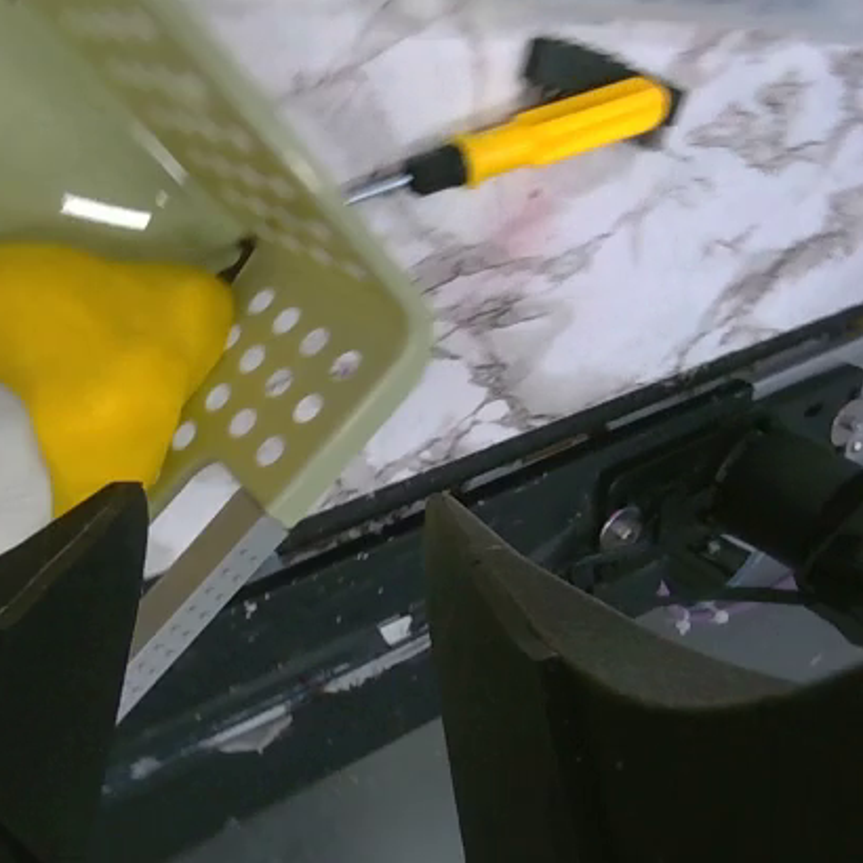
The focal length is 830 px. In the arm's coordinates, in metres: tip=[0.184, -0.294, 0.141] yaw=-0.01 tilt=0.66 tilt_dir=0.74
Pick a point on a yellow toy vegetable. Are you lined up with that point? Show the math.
Yellow toy vegetable: at (99, 342)
Spot straight below the gripper: (155, 387)
Error right in the picture ≈ -0.011 m
Error up in the picture ≈ 0.013 m
Picture right, in the arm's axes = (cos(yaw), sin(yaw)) = (cos(-0.01), sin(-0.01)) = (1.000, -0.010)
Picture up, in the arm's axes = (-sin(yaw), cos(yaw)) = (0.010, 1.000)
Move = error right * picture right + error up * picture up = -0.011 * (1.000, -0.010) + 0.013 * (0.010, 1.000) = (-0.011, 0.013) m
Goal = tip + move = (0.184, -0.294) + (-0.011, 0.013) = (0.173, -0.281) m
Distance to move = sqrt((-0.011)^2 + 0.013^2) = 0.017 m
Lined up (within 0.02 m)? 0.017 < 0.02, so yes
